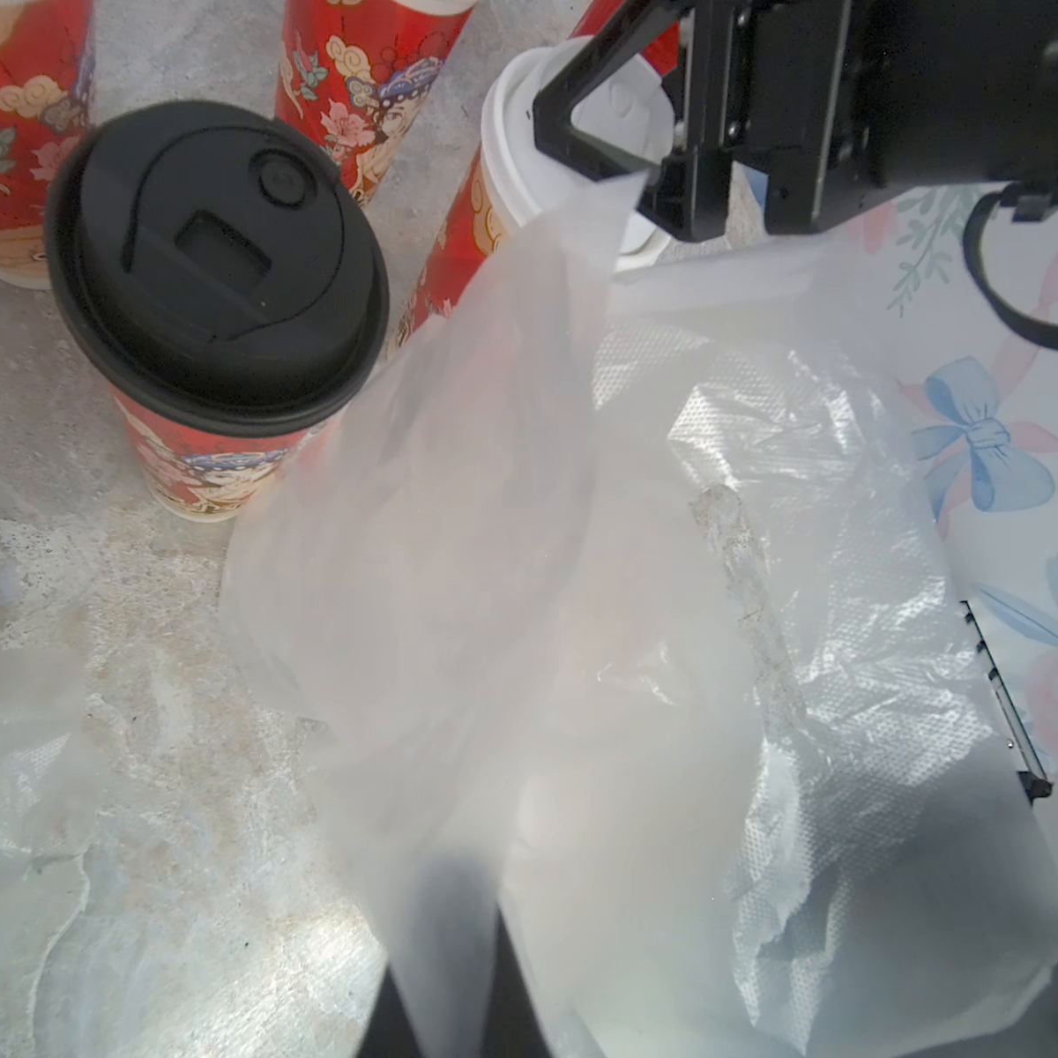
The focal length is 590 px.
Before the grasp: does the black-lidded cup seen at column 212, row 251 fit within a 1 inch grip aperture? No.
Say the depth of the black-lidded cup seen at column 212, row 251. 6 inches.
